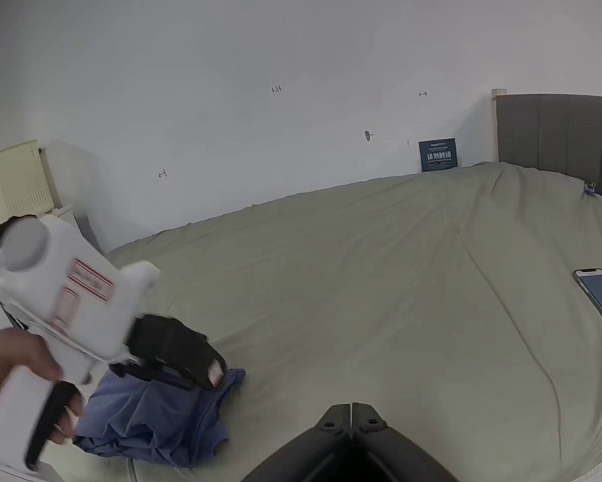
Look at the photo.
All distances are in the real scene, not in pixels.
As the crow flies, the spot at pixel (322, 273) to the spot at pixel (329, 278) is 1.0 inches.
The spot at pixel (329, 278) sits 20.0 inches from the camera.
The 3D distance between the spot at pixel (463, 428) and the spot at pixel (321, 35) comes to 54.1 inches.
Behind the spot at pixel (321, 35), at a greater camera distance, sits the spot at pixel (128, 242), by 18.2 inches.
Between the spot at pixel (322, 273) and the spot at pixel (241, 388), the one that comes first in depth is the spot at pixel (241, 388).
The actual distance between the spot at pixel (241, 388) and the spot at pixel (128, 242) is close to 60.1 inches.
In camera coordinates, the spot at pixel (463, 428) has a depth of 7.7 inches.
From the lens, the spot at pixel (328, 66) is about 43.5 inches away.
